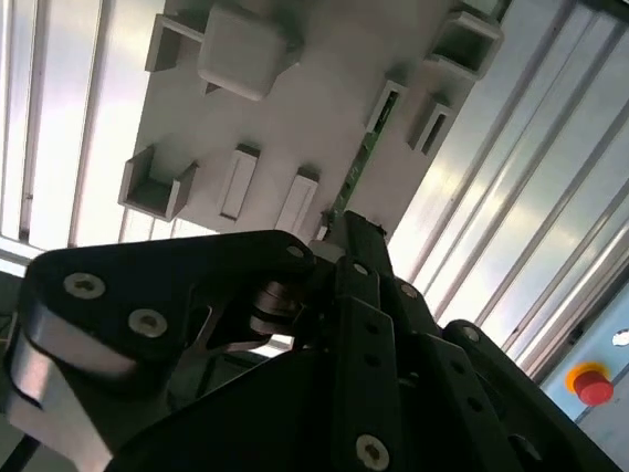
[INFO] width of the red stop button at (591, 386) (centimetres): 3.1
